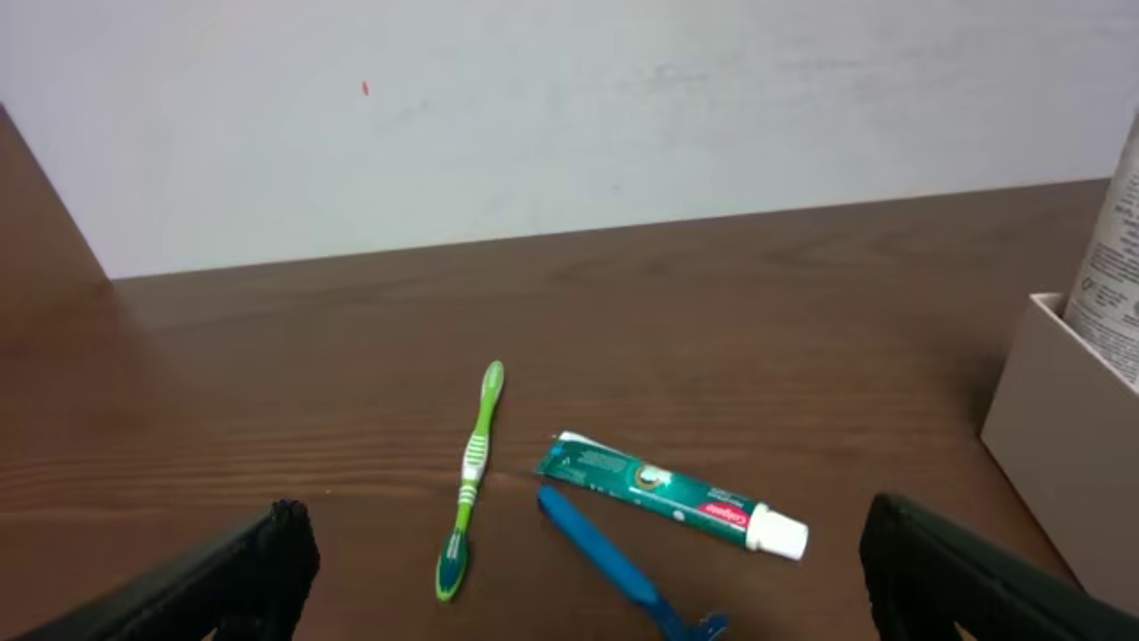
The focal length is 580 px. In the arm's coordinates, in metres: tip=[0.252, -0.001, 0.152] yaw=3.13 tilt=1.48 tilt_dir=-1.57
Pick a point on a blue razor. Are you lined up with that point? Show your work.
Blue razor: pixel (575, 526)
Spot straight below the gripper: below the image
Gap right in the image ≈ -0.012 m
Gap up in the image ≈ 0.123 m
Image right, in the arm's axes = (cos(yaw), sin(yaw)) = (cos(3.13), sin(3.13)) = (-1.000, 0.012)
Image up, in the arm's axes = (-sin(yaw), cos(yaw)) = (-0.012, -1.000)
Move = gap right × image right + gap up × image up = -0.012 × (-1.000, 0.012) + 0.123 × (-0.012, -1.000) = (0.011, -0.123) m
New position = tip + move = (0.252, -0.001) + (0.011, -0.123) = (0.263, -0.124) m
Distance to move = √(0.011² + (-0.123)²) = 0.123 m
Lined up (within 0.02 m)? 0.123 ≥ 0.02, so no
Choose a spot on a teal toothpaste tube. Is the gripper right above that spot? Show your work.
Teal toothpaste tube: pixel (582, 462)
Spot straight below the gripper: below the image
Gap right in the image ≈ -0.009 m
Gap up in the image ≈ 0.167 m
Image right, in the arm's axes = (cos(yaw), sin(yaw)) = (cos(3.13), sin(3.13)) = (-1.000, 0.012)
Image up, in the arm's axes = (-sin(yaw), cos(yaw)) = (-0.012, -1.000)
Move = gap right × image right + gap up × image up = -0.009 × (-1.000, 0.012) + 0.167 × (-0.012, -1.000) = (0.007, -0.167) m
New position = tip + move = (0.252, -0.001) + (0.007, -0.167) = (0.259, -0.168) m
Distance to move = √(0.007² + (-0.167)²) = 0.167 m
Lined up (within 0.02 m)? 0.167 ≥ 0.02, so no
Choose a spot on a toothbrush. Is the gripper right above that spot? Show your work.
Toothbrush: pixel (452, 559)
Spot straight below the gripper: below the image
Gap right in the image ≈ -0.071 m
Gap up in the image ≈ 0.111 m
Image right, in the arm's axes = (cos(yaw), sin(yaw)) = (cos(3.13), sin(3.13)) = (-1.000, 0.012)
Image up, in the arm's axes = (-sin(yaw), cos(yaw)) = (-0.012, -1.000)
Move = gap right × image right + gap up × image up = -0.071 × (-1.000, 0.012) + 0.111 × (-0.012, -1.000) = (0.070, -0.112) m
New position = tip + move = (0.252, -0.001) + (0.070, -0.112) = (0.322, -0.113) m
Distance to move = √(0.070² + (-0.112)²) = 0.132 m
Lined up (within 0.02 m)? 0.132 ≥ 0.02, so no
